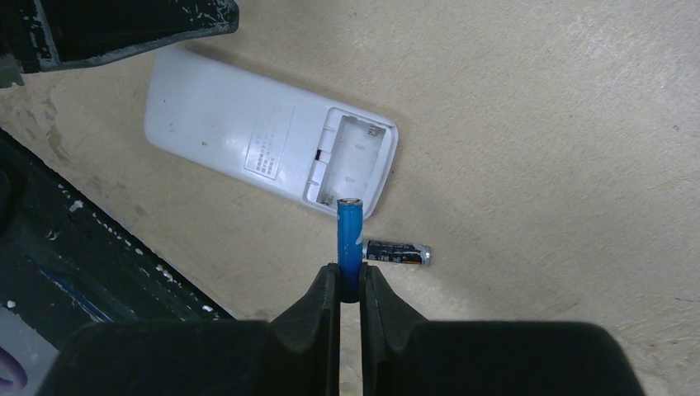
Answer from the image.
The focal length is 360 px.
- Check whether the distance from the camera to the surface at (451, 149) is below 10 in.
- yes
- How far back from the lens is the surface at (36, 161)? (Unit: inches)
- 9.3 in
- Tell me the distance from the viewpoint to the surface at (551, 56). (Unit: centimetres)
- 15.8 cm
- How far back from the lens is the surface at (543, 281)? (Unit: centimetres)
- 17.8 cm
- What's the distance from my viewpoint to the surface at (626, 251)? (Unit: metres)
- 0.167 m
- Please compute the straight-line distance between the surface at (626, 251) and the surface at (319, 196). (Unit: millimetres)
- 148 mm
